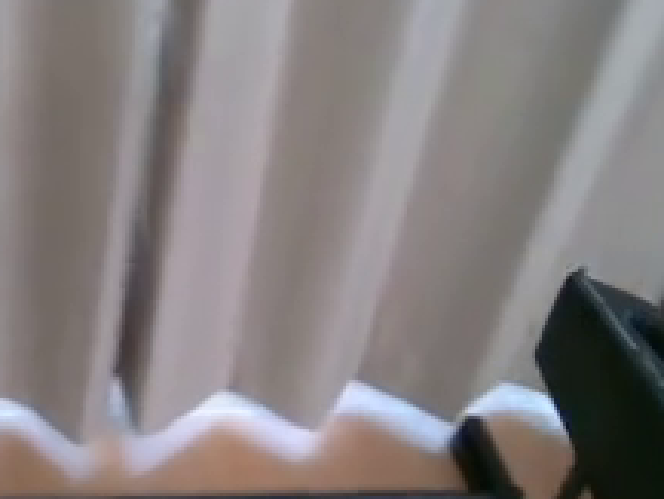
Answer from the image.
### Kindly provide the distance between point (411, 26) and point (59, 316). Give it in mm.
452

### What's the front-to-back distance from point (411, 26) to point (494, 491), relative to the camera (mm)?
276

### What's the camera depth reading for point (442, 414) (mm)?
1294

